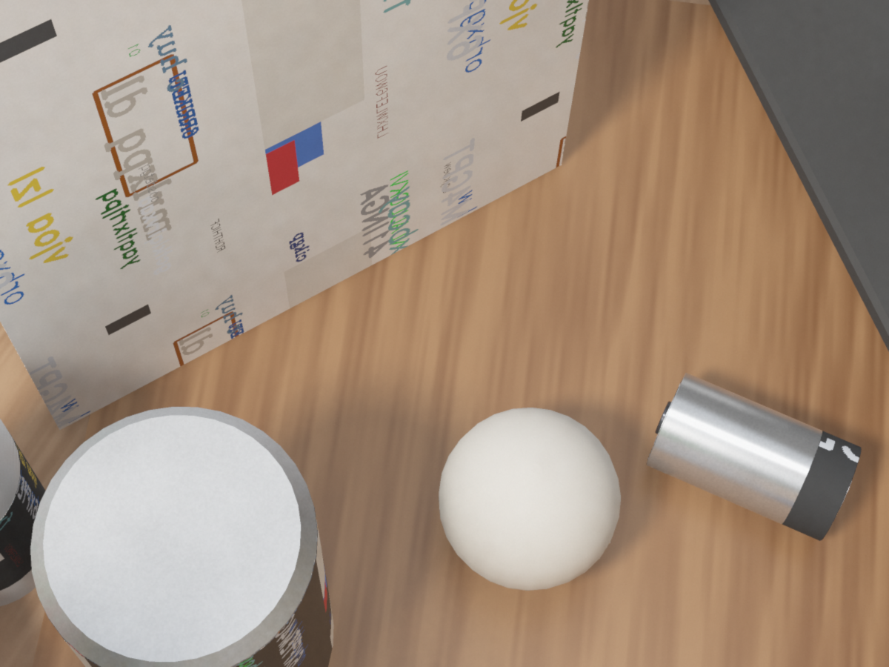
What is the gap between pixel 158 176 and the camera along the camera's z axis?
1.491 feet

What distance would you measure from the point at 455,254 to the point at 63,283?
15.8 centimetres

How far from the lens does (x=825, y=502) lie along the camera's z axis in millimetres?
517

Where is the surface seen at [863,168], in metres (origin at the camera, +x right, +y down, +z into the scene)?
(0.149, -0.059, 0.589)

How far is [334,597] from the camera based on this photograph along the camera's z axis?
0.53 metres

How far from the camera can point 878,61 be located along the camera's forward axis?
1.994ft

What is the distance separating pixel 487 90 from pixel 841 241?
5.75 inches

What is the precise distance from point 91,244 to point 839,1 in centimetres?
30.7

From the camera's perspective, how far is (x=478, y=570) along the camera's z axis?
507mm

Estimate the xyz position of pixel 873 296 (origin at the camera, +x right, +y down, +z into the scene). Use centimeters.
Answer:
(14.8, -1.3, 57.0)

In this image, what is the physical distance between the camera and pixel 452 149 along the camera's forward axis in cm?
53.9

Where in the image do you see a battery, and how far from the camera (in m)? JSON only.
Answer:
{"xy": [754, 456], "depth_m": 0.521}

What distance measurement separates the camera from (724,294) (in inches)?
22.80

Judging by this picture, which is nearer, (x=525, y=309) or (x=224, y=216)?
(x=224, y=216)

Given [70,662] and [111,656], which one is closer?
[111,656]

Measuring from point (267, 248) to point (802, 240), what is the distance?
0.637 feet

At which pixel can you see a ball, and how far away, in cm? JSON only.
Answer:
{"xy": [529, 499], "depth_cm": 48.9}

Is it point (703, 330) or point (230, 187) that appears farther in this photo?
point (703, 330)

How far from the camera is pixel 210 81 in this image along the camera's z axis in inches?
16.93
